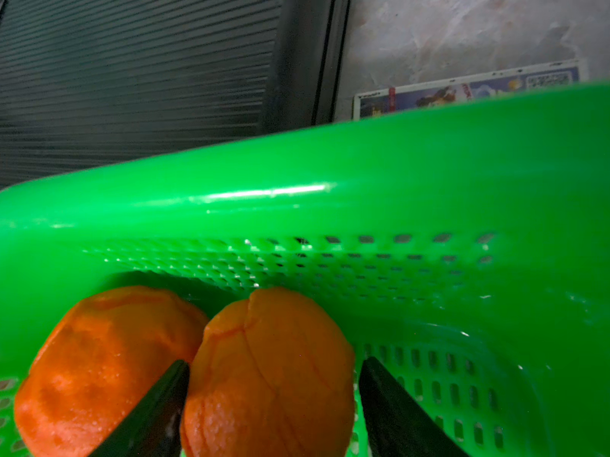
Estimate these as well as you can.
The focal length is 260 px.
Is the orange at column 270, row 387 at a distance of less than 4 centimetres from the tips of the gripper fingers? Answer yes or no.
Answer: Yes
